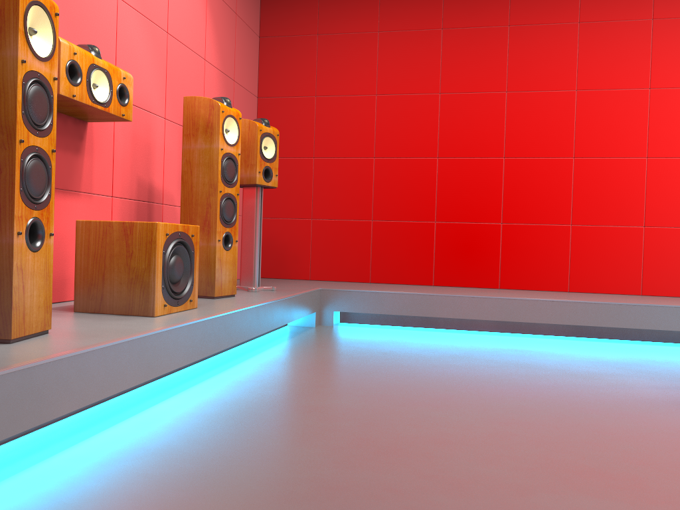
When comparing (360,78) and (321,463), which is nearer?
(321,463)

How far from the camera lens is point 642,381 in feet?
8.34

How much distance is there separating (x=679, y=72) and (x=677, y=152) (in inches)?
22.6

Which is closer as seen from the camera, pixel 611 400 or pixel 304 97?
pixel 611 400

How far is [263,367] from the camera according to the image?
2.58 m

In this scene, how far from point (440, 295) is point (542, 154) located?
1.48 m

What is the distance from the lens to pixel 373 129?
4.69 metres

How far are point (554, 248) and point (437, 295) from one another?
1.19 m

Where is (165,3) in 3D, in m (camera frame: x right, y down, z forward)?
(-1.01, -1.45, 3.39)

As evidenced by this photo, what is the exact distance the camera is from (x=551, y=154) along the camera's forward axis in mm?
4406

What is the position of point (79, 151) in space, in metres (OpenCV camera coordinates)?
(-1.20, -0.47, 2.70)

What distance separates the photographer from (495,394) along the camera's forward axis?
2222mm

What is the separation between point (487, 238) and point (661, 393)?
229 cm

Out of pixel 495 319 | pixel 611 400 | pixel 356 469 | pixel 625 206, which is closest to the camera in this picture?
pixel 356 469

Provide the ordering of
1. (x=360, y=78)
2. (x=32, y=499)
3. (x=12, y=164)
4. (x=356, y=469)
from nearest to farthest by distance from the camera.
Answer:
(x=32, y=499)
(x=356, y=469)
(x=12, y=164)
(x=360, y=78)

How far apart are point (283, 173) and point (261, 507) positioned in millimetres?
3841

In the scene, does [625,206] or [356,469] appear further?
[625,206]

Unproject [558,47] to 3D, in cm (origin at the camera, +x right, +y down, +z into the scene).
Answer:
(163, -155, 439)

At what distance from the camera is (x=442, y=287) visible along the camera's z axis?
4.51 meters

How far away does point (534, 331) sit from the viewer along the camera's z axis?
152 inches

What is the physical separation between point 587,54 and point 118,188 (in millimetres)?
3441

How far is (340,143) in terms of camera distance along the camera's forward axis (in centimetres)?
475

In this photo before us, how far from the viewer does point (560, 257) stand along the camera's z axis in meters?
4.40
